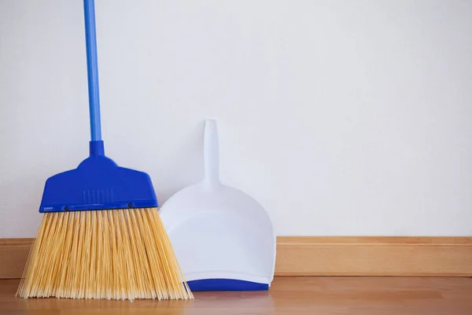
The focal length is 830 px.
Tell me how far into the scene the blue plastic broom head located at (97, 187) sits, measured from the camera. A rough figure will do. Say it as you would aloud.

One hundred fifty-two centimetres

Distance between the blue plastic broom head located at (97, 187) and the dustpan handle located at (211, 153) please
A rough figure will do. Say it as you would aloud.

Twenty-four centimetres

From the camera, how far is the white plastic dustpan located at (219, 231)? A rough figure will do. Say it as you would aloud.

One hundred sixty-three centimetres

I want to know how far the straw bristle located at (103, 257) is from the camera. A rough figure will do. Say it as you would aloud.

One hundred fifty-one centimetres

For this image, is the dustpan handle located at (211, 153) less than 95 centimetres away from the camera? Return a boolean.

False

Along the viewing direction, how far away is the spot at (457, 126)? A rough figure will do. Say it as you would aloud.

One hundred sixty-five centimetres

